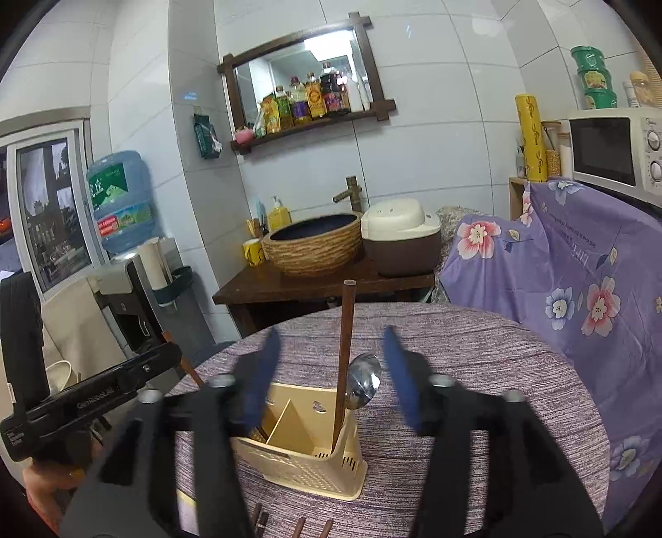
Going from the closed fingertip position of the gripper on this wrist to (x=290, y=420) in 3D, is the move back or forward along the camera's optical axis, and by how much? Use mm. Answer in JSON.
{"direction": "forward", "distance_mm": 93}

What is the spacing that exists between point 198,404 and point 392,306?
54.1 cm

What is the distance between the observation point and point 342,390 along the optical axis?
0.159m

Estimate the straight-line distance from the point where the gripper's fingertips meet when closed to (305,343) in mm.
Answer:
415

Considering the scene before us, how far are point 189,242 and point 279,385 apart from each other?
2.829ft

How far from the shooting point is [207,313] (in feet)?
3.348

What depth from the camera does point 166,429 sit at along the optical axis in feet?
0.199

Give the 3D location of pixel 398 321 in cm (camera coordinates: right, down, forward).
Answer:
(14.1, 11.5, 51.6)

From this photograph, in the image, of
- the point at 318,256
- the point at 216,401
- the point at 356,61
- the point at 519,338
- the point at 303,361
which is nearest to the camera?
the point at 216,401

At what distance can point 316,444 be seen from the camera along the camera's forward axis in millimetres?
252

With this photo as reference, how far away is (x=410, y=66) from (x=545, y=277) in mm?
987

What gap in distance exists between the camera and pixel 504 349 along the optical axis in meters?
0.347

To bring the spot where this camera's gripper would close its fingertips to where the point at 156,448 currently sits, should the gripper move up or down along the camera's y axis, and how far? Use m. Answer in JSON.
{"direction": "down", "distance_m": 0.018}

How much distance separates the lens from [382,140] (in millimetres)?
977

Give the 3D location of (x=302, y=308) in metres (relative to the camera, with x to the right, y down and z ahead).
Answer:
(-0.142, 0.200, 1.216)

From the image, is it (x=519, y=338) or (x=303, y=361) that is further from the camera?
(x=303, y=361)

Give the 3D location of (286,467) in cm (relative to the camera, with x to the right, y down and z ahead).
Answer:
(-4.2, 18.5, 17.9)

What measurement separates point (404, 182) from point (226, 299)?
2.849 ft

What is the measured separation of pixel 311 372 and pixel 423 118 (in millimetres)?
1038

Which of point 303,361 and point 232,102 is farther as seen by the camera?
point 232,102

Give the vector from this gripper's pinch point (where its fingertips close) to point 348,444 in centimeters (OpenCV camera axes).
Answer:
(1.4, 11.7, 5.2)

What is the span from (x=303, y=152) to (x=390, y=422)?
3.527 feet

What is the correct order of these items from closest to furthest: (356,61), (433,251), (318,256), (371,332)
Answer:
1. (371,332)
2. (433,251)
3. (318,256)
4. (356,61)

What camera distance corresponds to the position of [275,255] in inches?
32.77

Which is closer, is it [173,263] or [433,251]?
[433,251]

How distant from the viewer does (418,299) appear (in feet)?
2.454

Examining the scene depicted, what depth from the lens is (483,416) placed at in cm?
6.3
